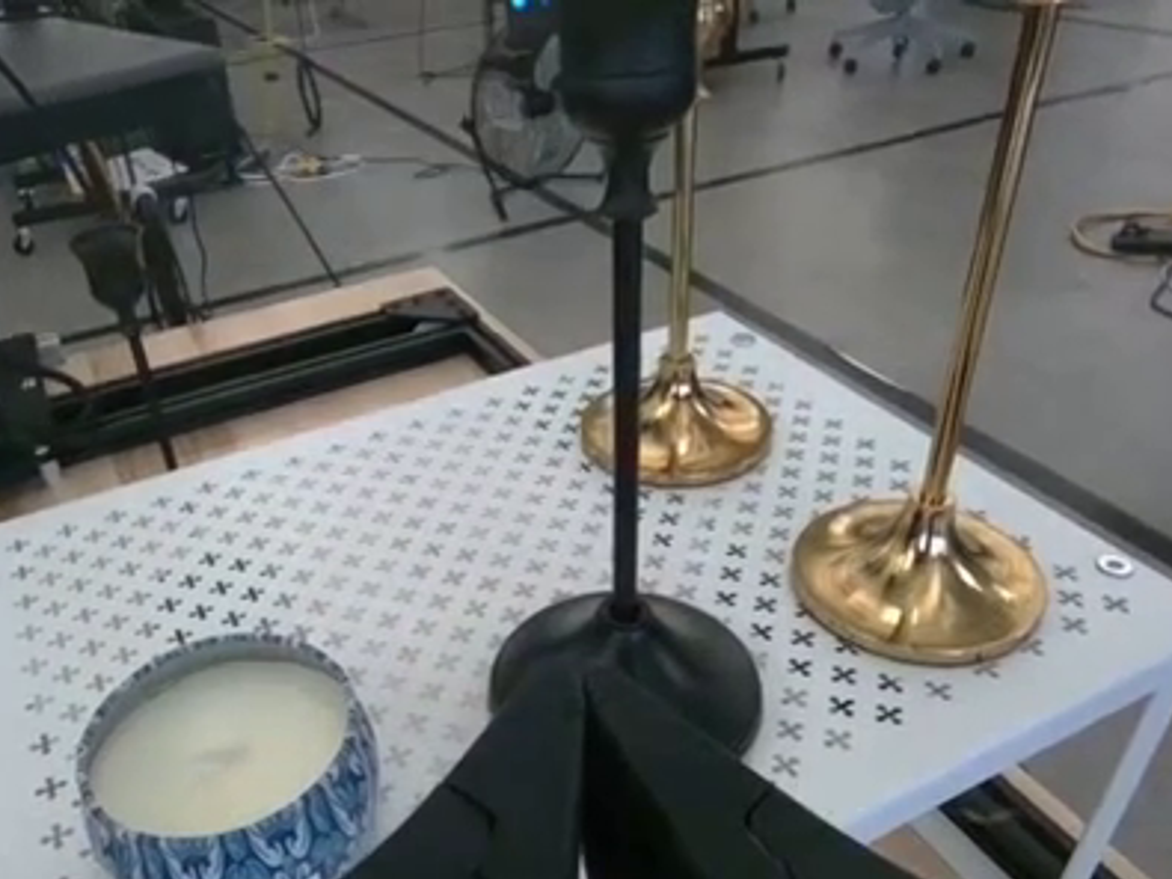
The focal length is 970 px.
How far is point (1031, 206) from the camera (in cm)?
299.7
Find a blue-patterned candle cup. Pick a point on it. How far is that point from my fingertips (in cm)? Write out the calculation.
Where the fingertips would meet: at (579, 704), depth ≈ 10.9 cm
Blue-patterned candle cup: at (226, 746), depth ≈ 20.0 cm
Ahead = object depth - fingertip depth = 20.0 - 10.9 = 9.1 cm
Right of the fingertips ≈ -6.4 cm
Down from the fingertips ≈ 2.4 cm
Straight-line distance = sqrt(ahead^2 + right^2 + down^2) = sqrt(9.1^2 + (-6.4)^2 + 2.4^2) = 11.4 cm
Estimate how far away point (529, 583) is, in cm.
28.7
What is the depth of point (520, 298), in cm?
268.7
